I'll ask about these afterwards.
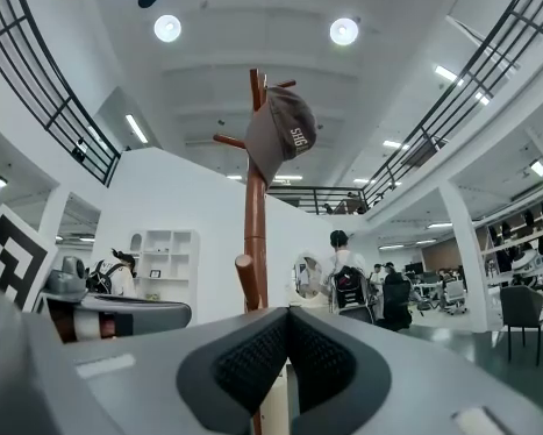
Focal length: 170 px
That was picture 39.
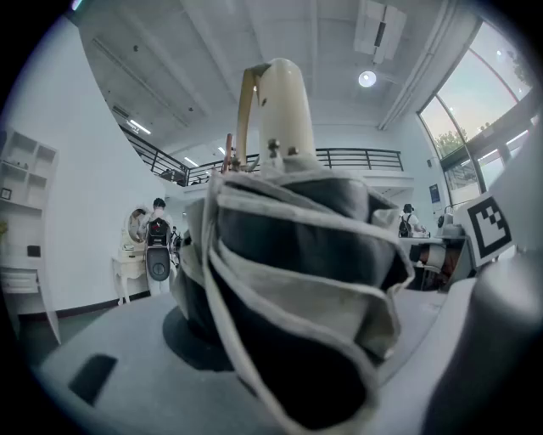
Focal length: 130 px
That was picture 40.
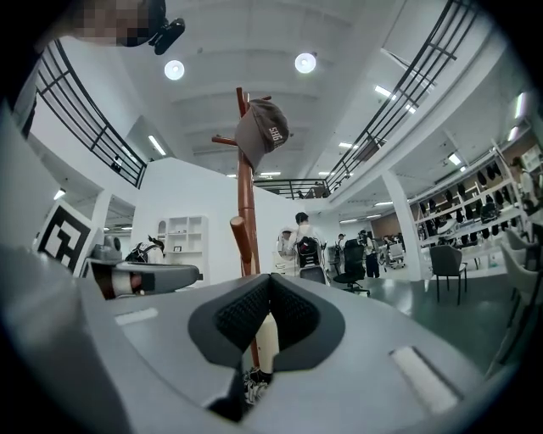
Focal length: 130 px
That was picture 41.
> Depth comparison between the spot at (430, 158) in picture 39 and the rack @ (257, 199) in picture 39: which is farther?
the spot at (430, 158) in picture 39
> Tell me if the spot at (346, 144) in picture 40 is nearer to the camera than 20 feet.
yep
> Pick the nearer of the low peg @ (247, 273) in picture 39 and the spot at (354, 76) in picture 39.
the low peg @ (247, 273) in picture 39
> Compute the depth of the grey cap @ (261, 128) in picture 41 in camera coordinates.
~0.9 feet
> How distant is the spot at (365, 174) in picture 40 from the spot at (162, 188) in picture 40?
~16.8 feet
